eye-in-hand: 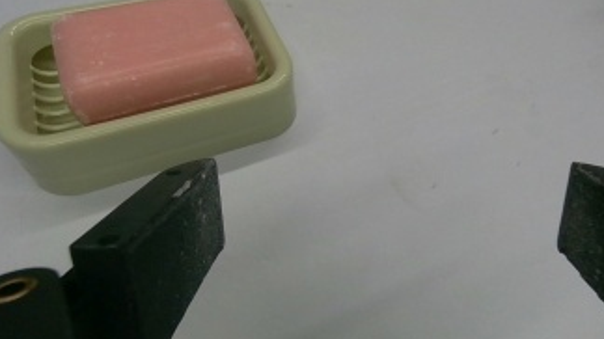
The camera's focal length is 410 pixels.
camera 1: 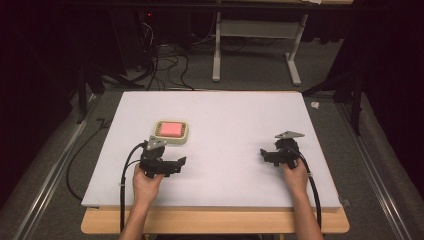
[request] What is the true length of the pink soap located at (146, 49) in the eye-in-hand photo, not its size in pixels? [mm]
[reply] The maximum extent of the pink soap located at (146, 49) in the eye-in-hand photo is roughly 74 mm.
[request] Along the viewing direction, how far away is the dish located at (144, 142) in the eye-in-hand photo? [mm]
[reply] Along the camera's viewing axis, the dish located at (144, 142) in the eye-in-hand photo is 170 mm out.
